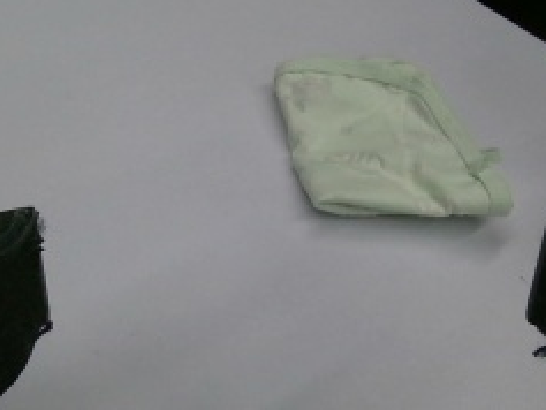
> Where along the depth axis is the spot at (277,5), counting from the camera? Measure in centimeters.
41.9 centimeters
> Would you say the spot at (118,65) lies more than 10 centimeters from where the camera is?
yes
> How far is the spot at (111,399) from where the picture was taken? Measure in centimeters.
18.2 centimeters
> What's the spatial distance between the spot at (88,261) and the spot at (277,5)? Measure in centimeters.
28.8 centimeters
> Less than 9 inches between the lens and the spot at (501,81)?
no
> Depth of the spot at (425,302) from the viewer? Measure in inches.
9.6 inches
